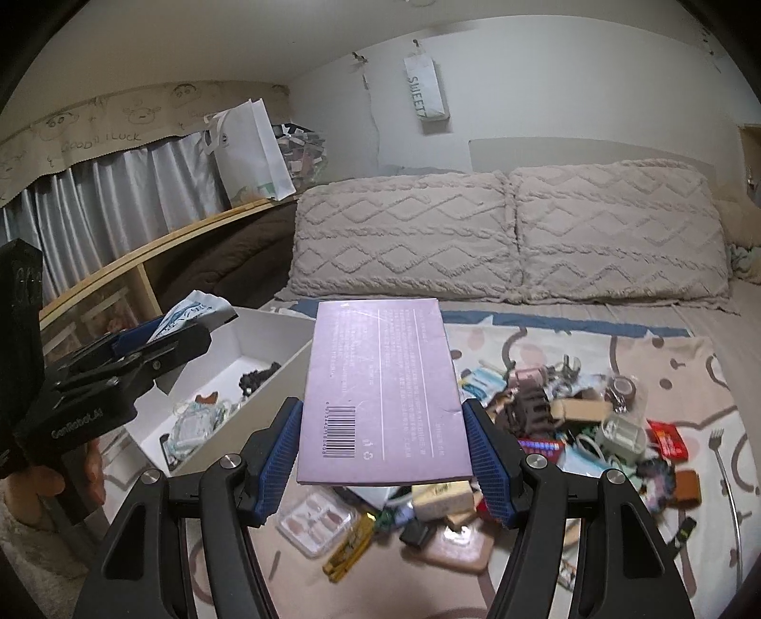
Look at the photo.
Is the wooden shelf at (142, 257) nearer the camera than the barcode, or is it the reverse?
barcode
Depth of the white box from the viewer? Use meters. Digits only.
0.500
How wide is the barcode, so I know how far to open the claw? Use meters. Digits only.
0.012
